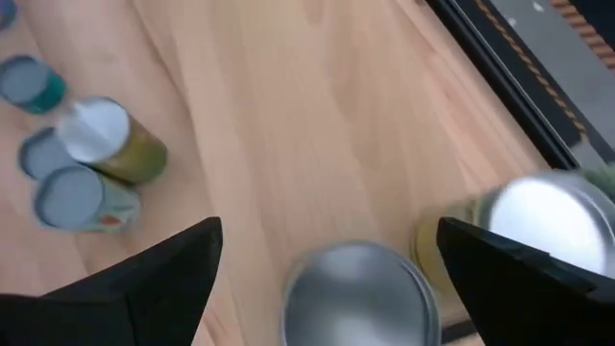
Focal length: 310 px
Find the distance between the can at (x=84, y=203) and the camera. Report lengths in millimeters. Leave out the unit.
292
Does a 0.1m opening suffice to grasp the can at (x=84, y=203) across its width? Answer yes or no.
Yes
